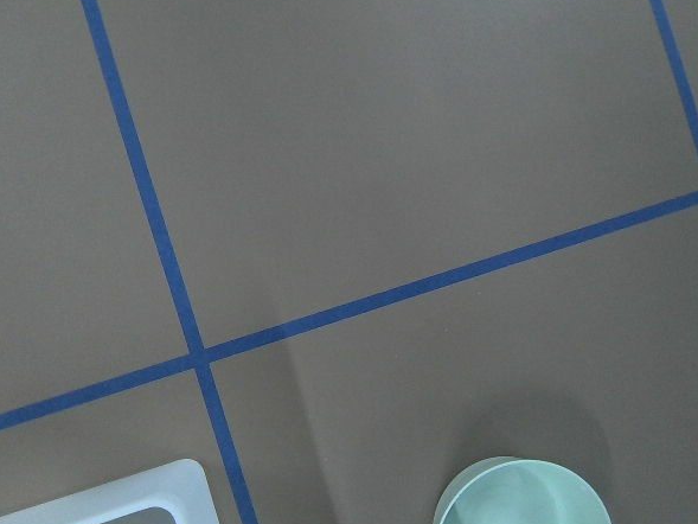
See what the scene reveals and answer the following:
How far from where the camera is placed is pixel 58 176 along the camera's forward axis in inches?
14.39

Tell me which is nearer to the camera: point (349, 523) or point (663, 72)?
point (349, 523)

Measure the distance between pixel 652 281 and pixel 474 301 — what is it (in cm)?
13.6

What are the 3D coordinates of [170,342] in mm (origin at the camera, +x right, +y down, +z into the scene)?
(-119, 53, 367)

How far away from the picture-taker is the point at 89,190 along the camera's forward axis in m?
0.37

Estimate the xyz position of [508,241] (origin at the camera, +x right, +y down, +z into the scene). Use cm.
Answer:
(11.5, -1.5, 39.3)

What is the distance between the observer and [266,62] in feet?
1.26

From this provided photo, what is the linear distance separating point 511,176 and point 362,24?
15.1cm

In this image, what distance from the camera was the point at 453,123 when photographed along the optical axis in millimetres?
394

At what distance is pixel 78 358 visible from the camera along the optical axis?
1.185ft

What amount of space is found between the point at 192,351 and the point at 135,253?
0.07m

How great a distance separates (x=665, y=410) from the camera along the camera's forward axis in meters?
0.40

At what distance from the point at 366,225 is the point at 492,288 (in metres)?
0.10

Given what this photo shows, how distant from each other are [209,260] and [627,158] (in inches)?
12.25

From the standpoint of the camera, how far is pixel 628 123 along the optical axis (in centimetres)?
40.7

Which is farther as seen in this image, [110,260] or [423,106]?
[423,106]

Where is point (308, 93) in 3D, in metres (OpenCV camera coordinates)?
(-0.028, -0.117, 0.385)

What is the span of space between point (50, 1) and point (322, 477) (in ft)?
1.20

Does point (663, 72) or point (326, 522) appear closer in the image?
point (326, 522)

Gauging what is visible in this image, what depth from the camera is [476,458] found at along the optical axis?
384mm

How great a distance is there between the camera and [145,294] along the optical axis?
36.7 centimetres
